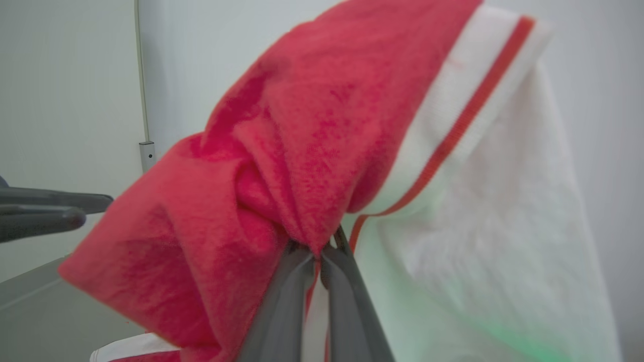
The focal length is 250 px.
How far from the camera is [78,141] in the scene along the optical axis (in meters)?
0.614

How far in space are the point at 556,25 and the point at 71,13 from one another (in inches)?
39.77

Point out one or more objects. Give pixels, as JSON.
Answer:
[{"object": "bunched cloth", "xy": [302, 126]}]

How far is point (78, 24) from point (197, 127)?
0.402 metres

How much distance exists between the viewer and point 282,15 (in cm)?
63.8

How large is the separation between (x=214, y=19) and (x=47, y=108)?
504 millimetres

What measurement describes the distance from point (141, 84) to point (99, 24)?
0.169 meters

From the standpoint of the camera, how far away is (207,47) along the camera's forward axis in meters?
0.774

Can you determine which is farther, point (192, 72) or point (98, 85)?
point (192, 72)

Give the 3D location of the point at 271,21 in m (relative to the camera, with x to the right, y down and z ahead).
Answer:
(-0.133, -0.485, 0.657)

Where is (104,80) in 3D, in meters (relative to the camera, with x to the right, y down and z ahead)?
(-0.577, -0.320, 0.632)

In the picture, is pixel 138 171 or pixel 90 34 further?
pixel 138 171

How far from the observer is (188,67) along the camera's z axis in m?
0.831

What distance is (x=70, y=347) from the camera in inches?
20.10

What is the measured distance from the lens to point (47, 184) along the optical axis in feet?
1.918

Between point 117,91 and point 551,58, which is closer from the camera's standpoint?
point 551,58

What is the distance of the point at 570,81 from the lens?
0.424 meters

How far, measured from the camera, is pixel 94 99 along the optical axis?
0.624 m
